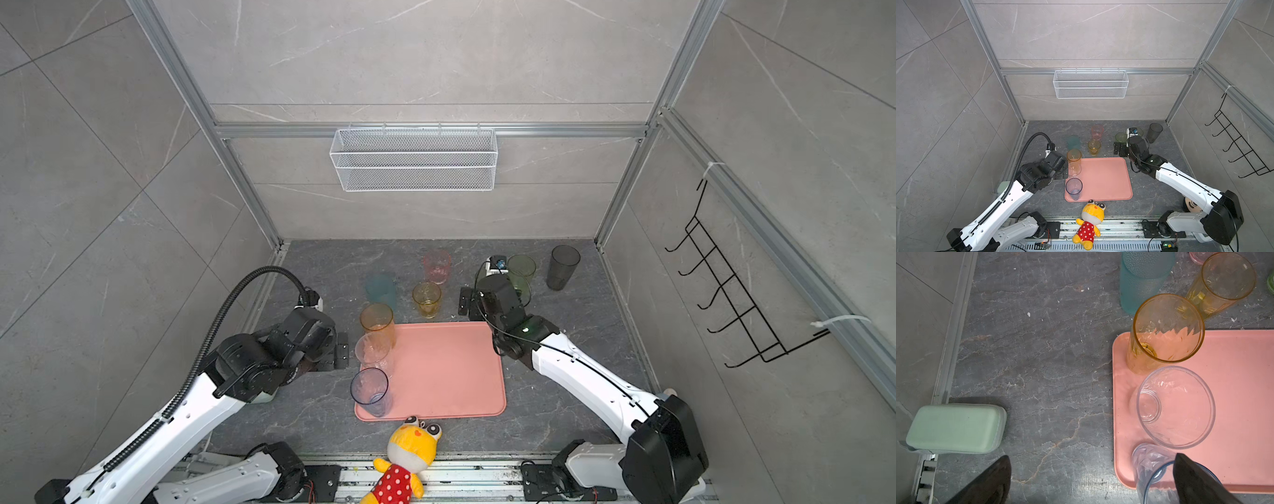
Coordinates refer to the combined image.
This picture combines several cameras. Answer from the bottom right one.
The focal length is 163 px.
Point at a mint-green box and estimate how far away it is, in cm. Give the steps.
Location: (956, 429)
Endpoints: (909, 428), (1004, 429)
Apparent span = √((1004 - 909)² + (429 - 428)²) = 95 px
Real span ≈ 17.2 cm
Depth = focal length × real span / apparent span = 163 × 17.2 / 95 = 29.5 cm
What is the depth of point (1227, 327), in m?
0.337
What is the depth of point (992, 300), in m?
0.376
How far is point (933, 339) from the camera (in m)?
0.387
